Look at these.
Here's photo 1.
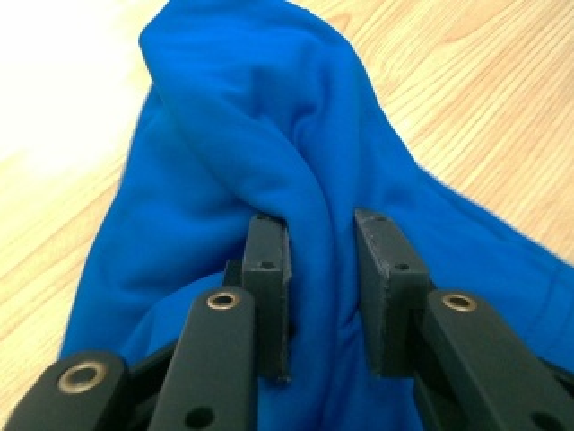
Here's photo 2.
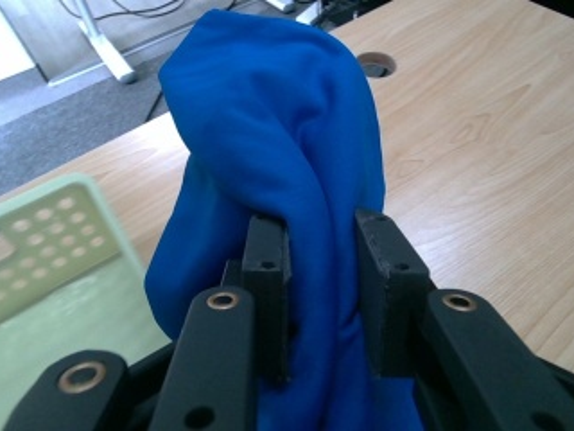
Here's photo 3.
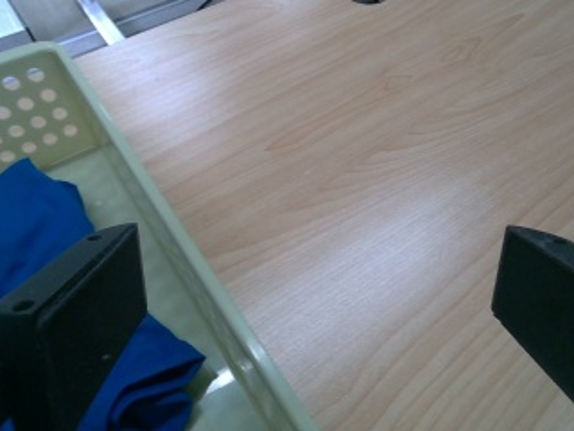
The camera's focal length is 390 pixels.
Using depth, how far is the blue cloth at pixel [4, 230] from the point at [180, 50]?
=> 235 mm
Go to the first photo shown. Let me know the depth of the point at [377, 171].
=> 138 mm
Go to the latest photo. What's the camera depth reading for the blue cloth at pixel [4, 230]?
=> 220 mm
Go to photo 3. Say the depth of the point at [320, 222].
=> 263 mm
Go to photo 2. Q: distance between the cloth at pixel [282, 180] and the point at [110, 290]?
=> 248 mm
